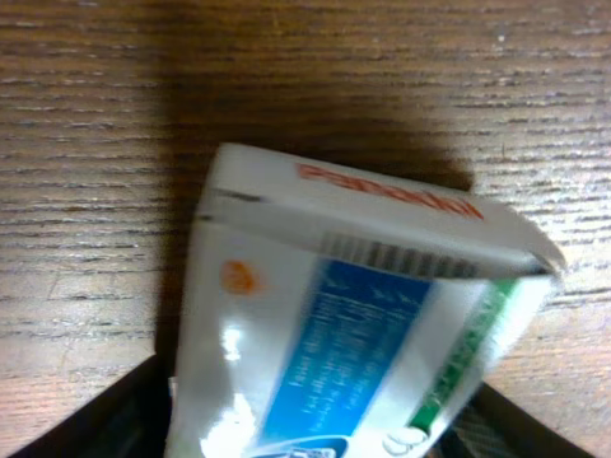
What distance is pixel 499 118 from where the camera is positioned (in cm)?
7.2

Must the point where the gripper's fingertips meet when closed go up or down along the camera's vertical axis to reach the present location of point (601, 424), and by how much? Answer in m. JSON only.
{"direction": "down", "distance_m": 0.027}

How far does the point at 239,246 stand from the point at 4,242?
0.173 ft

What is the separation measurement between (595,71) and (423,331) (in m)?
0.053

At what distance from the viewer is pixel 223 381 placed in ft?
0.214

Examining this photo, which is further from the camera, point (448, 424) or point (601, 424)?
point (601, 424)

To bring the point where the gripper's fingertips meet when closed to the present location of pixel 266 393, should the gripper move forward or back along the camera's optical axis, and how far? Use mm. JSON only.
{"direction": "back", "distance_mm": 29}

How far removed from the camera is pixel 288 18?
0.060m

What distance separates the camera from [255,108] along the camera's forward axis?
67 mm

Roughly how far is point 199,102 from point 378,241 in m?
0.036

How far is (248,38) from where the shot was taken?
61mm

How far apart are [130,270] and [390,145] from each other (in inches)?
2.19

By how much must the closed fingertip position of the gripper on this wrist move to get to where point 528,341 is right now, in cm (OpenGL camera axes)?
(5.8, 0.6, -0.8)

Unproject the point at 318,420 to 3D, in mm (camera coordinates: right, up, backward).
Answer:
(2, -32, -68)

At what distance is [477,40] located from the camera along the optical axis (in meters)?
0.065

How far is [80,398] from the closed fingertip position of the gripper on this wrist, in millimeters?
55

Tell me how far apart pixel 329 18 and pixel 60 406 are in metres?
0.107

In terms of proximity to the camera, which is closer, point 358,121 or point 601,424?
point 358,121

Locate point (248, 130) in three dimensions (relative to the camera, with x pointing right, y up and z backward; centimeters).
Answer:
(-0.9, 1.6, -6.9)

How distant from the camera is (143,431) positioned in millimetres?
79

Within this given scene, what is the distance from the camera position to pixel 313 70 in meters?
0.065

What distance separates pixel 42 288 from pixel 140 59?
51 millimetres

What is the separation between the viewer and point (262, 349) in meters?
0.062

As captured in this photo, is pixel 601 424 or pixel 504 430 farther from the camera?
pixel 601 424

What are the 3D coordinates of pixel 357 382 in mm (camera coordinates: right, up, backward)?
(8, -24, -64)
